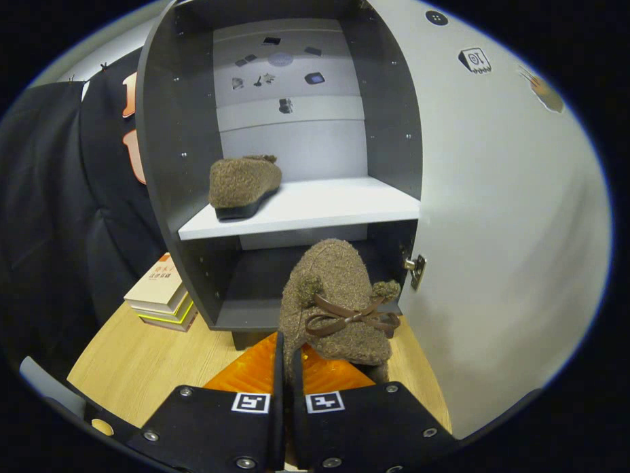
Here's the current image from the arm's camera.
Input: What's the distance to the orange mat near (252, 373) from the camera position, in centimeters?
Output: 8.5 centimeters
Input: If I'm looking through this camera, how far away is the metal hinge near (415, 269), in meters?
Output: 0.283 meters
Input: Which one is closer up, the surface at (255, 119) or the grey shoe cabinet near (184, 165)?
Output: the grey shoe cabinet near (184, 165)
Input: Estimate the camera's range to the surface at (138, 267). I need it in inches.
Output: 29.5 inches
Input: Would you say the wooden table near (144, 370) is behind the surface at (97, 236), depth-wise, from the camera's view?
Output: no
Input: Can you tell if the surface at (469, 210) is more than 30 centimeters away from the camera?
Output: no
